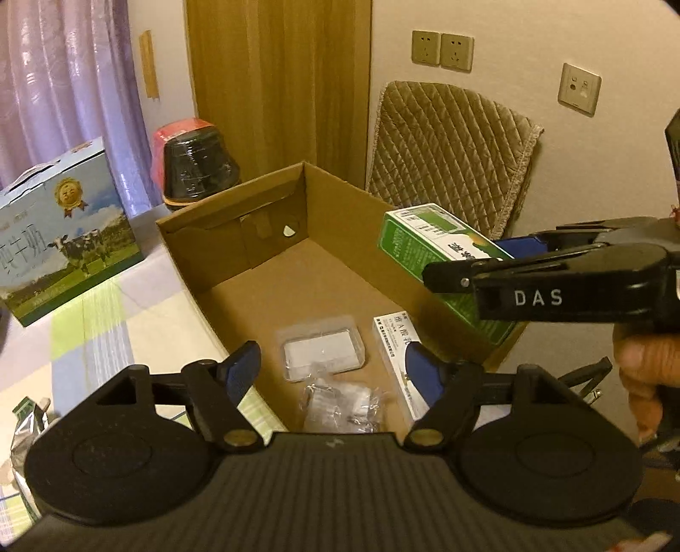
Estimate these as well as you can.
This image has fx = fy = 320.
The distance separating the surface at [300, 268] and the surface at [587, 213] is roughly 23.8 inches.
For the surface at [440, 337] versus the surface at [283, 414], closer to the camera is the surface at [283, 414].
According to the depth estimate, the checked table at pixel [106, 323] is 14.1 inches from the camera.
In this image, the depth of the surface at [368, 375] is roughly 12.6 inches.
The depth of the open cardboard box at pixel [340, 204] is 15.2 inches.
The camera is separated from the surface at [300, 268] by 17.4 inches.
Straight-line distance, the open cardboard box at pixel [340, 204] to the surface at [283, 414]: 9.9 inches.
